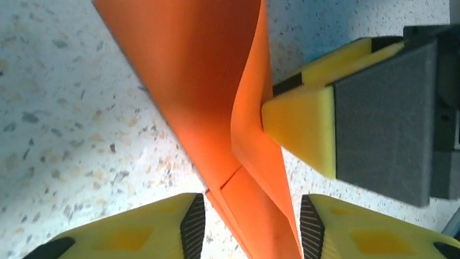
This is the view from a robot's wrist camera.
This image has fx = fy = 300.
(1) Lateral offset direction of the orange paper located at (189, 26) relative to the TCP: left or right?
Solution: left
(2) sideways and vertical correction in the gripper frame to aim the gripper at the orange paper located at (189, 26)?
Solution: left: 0.028 m; up: 0.040 m
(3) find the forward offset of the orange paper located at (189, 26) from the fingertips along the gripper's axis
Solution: 0.063 m
